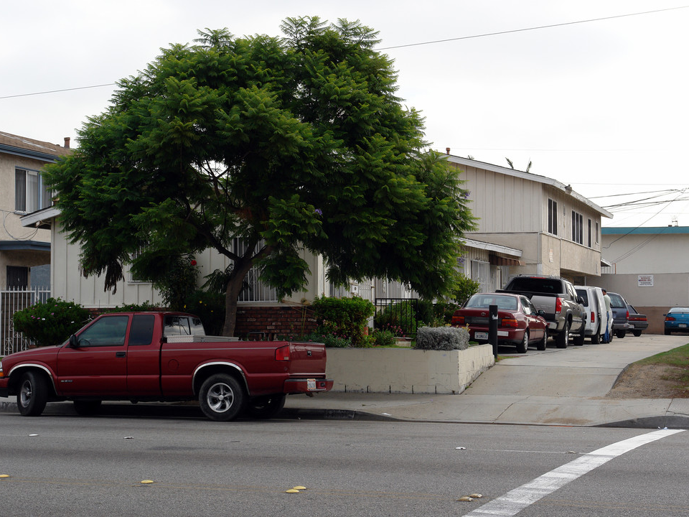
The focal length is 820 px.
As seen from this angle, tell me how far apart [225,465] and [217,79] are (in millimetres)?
7074

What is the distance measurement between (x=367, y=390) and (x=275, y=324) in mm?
2722

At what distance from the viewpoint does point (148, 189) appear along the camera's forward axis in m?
13.5

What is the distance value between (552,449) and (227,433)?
14.2 feet

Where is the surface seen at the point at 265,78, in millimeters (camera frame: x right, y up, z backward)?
(-1285, 2940, -13485)

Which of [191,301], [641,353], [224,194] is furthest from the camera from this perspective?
[641,353]

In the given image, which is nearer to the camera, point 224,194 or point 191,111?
point 191,111

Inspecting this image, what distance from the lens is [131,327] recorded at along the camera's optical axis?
1308 cm

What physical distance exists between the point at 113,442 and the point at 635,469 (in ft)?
20.1

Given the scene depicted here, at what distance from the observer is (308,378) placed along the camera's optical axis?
12.6 m

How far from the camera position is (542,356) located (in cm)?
2014

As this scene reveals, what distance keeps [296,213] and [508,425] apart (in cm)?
454

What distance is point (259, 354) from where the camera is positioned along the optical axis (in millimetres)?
12235

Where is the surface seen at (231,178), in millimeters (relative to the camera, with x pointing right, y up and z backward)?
(-1934, 1370, -14114)

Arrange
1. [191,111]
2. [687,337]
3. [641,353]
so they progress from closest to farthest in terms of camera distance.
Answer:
[191,111] < [641,353] < [687,337]

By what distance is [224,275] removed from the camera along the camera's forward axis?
53.6 ft

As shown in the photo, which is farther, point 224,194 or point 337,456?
point 224,194

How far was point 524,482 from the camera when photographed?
743 cm

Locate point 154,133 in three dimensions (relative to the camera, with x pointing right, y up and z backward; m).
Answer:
(-2.81, 1.86, -12.24)

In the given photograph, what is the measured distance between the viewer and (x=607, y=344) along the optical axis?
87.2ft

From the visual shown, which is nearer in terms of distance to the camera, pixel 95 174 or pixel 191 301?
pixel 95 174

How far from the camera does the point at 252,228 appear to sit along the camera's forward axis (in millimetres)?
14863

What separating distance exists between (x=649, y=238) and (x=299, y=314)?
35919 mm
